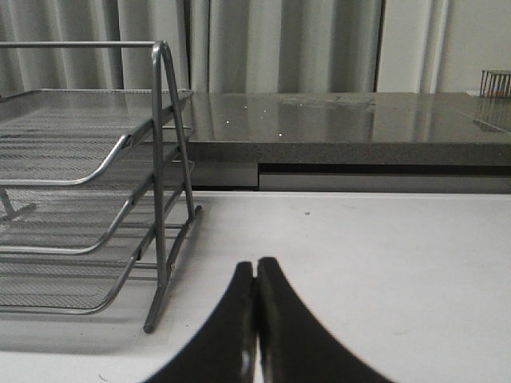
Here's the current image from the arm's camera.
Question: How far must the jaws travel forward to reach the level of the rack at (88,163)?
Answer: 25.0 centimeters

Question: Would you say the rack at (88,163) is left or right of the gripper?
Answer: left

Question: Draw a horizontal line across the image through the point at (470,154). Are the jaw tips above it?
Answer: no

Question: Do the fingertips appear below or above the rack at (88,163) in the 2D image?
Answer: below

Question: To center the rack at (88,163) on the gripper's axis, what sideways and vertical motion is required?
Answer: 15.7 centimeters left, then 4.1 centimeters down

